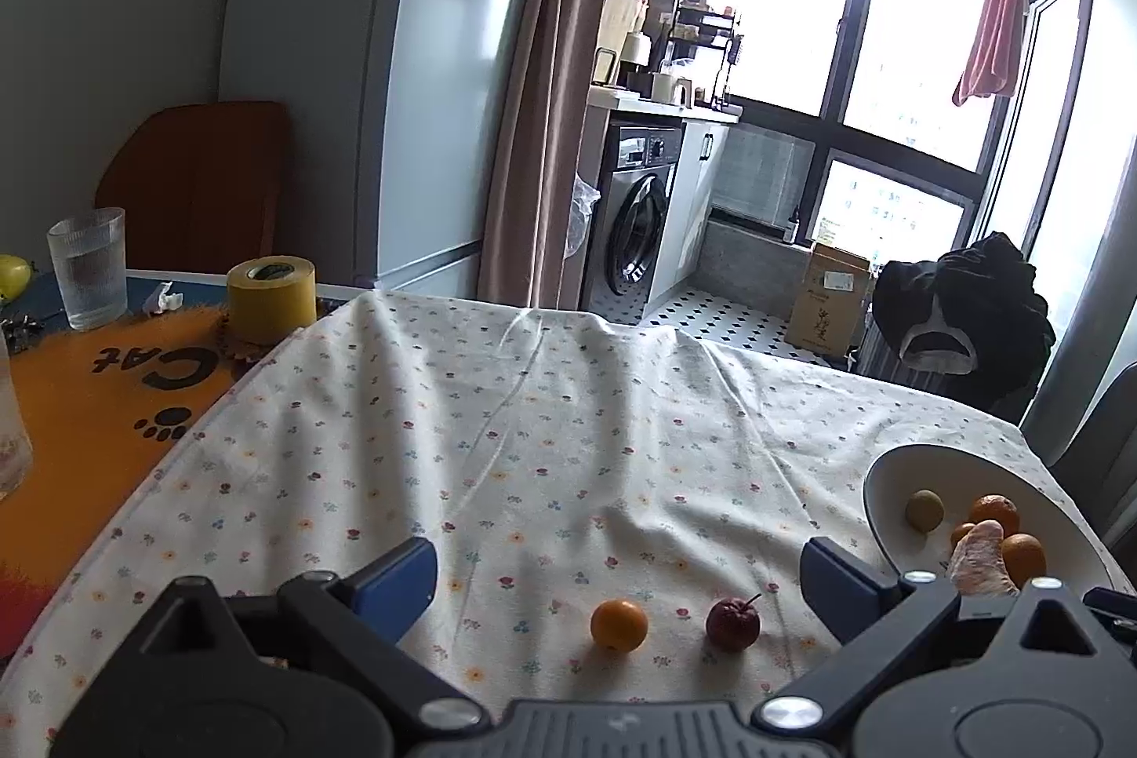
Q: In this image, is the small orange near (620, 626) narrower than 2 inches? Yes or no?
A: yes
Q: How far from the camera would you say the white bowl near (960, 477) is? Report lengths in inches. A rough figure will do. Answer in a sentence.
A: From the lens, the white bowl near (960, 477) is about 15 inches away.
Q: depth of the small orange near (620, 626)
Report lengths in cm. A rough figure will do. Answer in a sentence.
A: Seen from the camera, the small orange near (620, 626) lies at a depth of 24 centimetres.
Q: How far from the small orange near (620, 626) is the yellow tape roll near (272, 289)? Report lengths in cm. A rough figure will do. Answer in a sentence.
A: The real-world distance between the yellow tape roll near (272, 289) and the small orange near (620, 626) is approximately 36 centimetres.
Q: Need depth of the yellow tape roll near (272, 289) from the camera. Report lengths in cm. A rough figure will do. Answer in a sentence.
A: The yellow tape roll near (272, 289) is at a depth of 39 centimetres.
